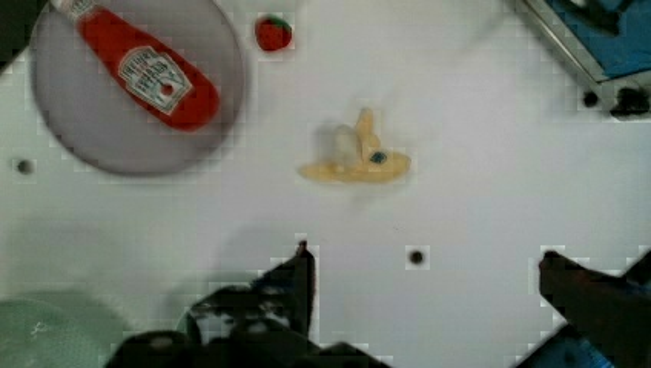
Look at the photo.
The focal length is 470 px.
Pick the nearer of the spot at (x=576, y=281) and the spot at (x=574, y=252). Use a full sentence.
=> Of the spot at (x=576, y=281) and the spot at (x=574, y=252), the camera is closer to the spot at (x=576, y=281).
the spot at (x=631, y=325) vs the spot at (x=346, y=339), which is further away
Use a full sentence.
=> Between the spot at (x=631, y=325) and the spot at (x=346, y=339), the object deeper in the scene is the spot at (x=346, y=339).
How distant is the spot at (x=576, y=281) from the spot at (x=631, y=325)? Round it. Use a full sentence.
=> In the real scene, the spot at (x=631, y=325) and the spot at (x=576, y=281) are separated by 3 cm, point to point.
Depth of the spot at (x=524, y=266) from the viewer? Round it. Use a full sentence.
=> Relative to the camera, the spot at (x=524, y=266) sits at a depth of 56 cm.
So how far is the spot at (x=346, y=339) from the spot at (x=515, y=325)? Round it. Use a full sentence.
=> From the spot at (x=346, y=339) to the spot at (x=515, y=325) it is 20 cm.
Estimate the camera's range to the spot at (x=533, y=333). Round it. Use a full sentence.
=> The depth of the spot at (x=533, y=333) is 56 cm.
